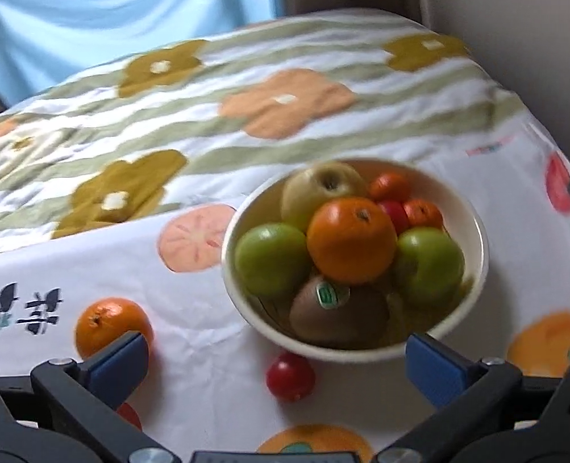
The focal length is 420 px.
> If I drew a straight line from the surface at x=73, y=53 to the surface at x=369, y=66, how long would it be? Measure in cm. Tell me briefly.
Taking depth into account, the surface at x=73, y=53 and the surface at x=369, y=66 are 116.2cm apart.
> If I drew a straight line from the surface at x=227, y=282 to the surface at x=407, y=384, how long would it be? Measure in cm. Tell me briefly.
Taking depth into account, the surface at x=227, y=282 and the surface at x=407, y=384 are 14.4cm apart.
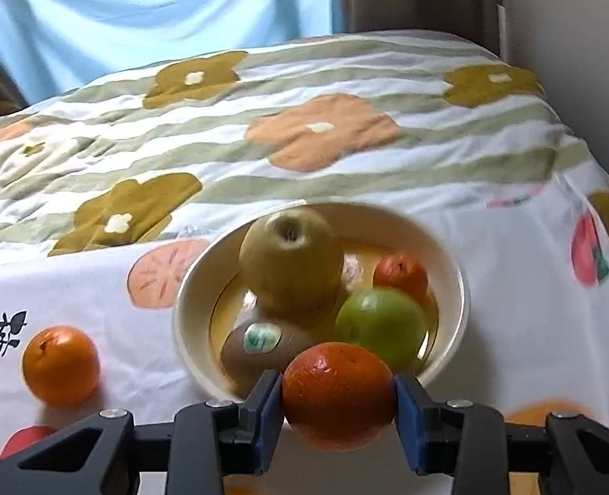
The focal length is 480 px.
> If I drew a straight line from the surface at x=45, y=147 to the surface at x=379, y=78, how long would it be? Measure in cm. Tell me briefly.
Taking depth into account, the surface at x=45, y=147 and the surface at x=379, y=78 are 81.8cm apart.
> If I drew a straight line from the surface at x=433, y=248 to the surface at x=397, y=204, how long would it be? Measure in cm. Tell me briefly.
Taking depth into account, the surface at x=433, y=248 and the surface at x=397, y=204 are 37.7cm apart.
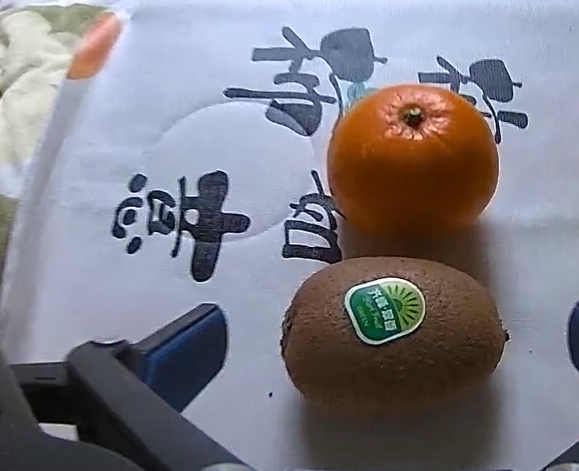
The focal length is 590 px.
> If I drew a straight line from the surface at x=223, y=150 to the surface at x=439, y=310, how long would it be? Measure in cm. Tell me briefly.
Taking depth into account, the surface at x=223, y=150 and the surface at x=439, y=310 are 12.1cm apart.
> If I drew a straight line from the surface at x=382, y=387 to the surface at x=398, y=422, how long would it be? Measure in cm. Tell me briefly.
Taking depth into account, the surface at x=382, y=387 and the surface at x=398, y=422 are 2.9cm apart.
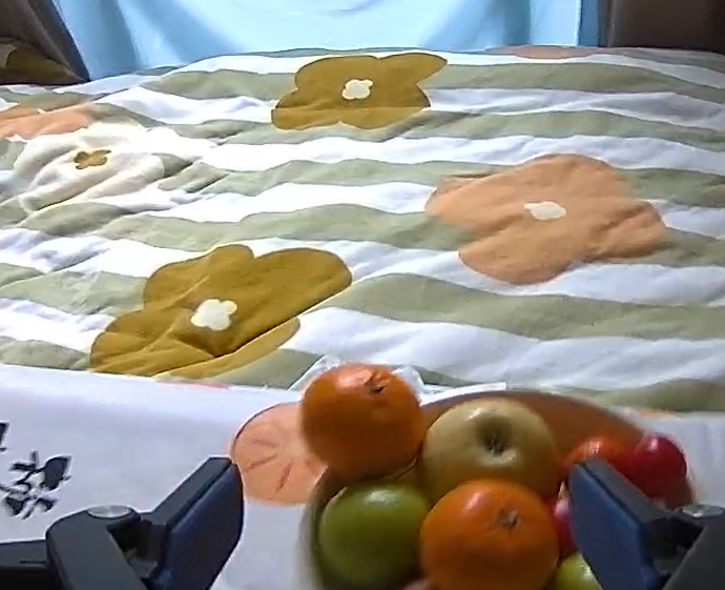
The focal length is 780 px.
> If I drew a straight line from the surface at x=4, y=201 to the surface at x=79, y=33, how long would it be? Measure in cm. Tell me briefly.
Taking depth into account, the surface at x=4, y=201 and the surface at x=79, y=33 are 77.1cm apart.
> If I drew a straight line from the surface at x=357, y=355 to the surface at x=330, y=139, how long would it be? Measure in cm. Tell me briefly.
Taking depth into account, the surface at x=357, y=355 and the surface at x=330, y=139 are 49.1cm apart.
